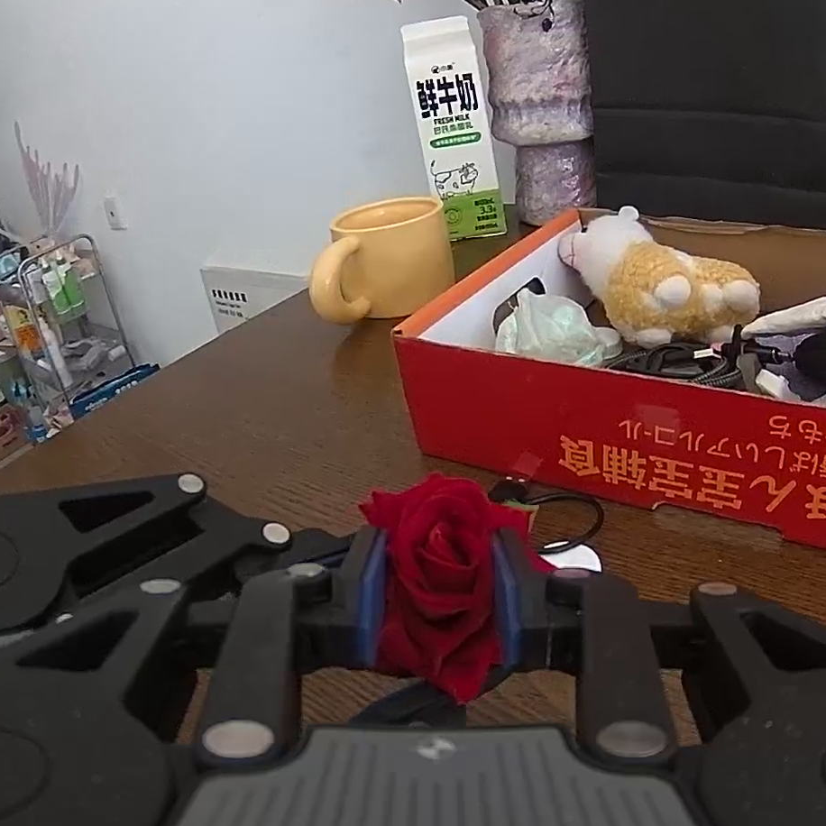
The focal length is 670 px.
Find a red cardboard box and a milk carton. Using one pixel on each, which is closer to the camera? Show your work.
Red cardboard box: at (754, 482), depth ≈ 24.6 cm
Milk carton: at (452, 131), depth ≈ 63.8 cm
Compare the depths: 24.6 < 63.8
Closer: red cardboard box
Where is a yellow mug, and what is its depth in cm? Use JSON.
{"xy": [384, 270], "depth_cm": 51.2}
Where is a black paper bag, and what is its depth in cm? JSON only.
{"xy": [718, 59], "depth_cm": 49.6}
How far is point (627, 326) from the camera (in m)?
0.39
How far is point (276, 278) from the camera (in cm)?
121.6
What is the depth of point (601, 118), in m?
0.59
